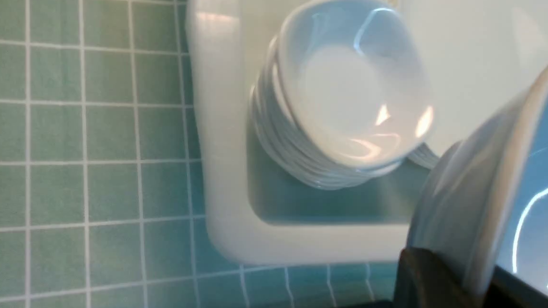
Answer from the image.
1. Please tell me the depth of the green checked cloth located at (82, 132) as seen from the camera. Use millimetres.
342 mm
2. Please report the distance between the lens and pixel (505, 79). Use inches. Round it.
17 in
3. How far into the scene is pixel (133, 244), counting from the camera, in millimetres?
334 mm
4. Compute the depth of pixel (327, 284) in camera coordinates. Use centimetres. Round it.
38 cm
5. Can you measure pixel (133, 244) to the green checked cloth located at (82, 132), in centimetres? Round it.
10 cm
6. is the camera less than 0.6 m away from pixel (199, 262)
yes
